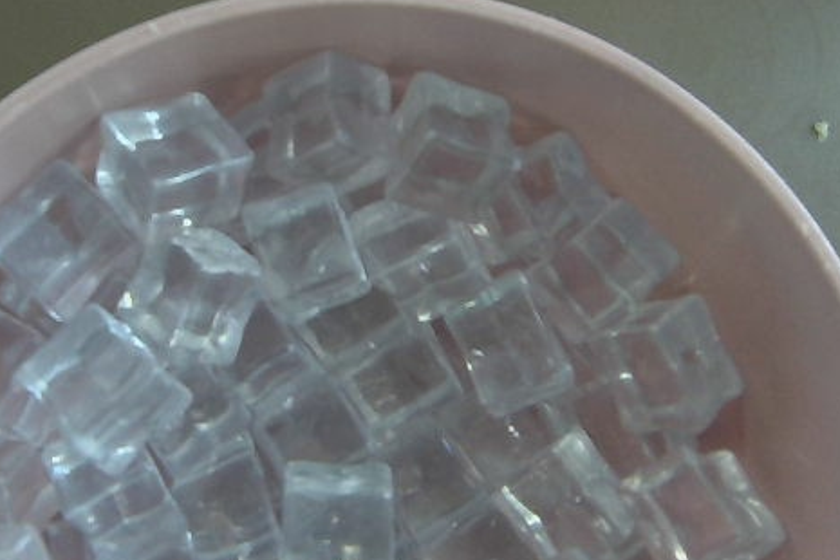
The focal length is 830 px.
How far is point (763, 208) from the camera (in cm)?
15.1
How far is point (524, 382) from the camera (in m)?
0.184
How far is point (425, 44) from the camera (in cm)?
15.7
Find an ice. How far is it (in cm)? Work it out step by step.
Position in the image: (335, 506)
Edges: (283, 525), (393, 527)
Span in pixels = √((393 − 283)² + (527 − 525)²) = 110 px
True span ≈ 2.4 cm
Depth = focal length × true span / span in pixels = 830 × 2.4 / 110 = 18.1 cm
